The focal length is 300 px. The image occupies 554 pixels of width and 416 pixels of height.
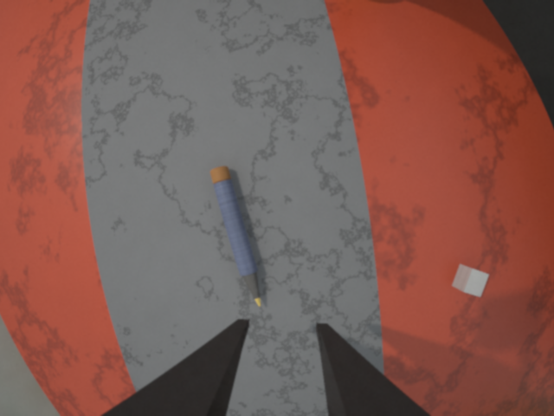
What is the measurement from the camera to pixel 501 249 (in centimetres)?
23.0

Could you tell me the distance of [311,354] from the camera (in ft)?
0.779

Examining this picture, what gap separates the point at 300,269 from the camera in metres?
0.236

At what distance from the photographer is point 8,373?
0.317 m

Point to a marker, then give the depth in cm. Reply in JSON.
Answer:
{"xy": [235, 229], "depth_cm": 22.2}

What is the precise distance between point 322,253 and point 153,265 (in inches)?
5.57

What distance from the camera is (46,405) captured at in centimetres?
35.4

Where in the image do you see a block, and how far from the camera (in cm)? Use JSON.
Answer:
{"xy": [470, 280], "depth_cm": 21.1}

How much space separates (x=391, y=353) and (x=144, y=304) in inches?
8.80

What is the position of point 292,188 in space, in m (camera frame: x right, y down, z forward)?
(0.012, -0.015, 0.235)

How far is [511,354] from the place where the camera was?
23.2 centimetres

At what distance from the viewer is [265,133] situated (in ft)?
0.768

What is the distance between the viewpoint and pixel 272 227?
23.6 centimetres

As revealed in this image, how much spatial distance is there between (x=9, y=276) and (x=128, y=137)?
228mm

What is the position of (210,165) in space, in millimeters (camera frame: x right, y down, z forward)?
(-53, -33, 236)

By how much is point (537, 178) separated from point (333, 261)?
0.232 meters
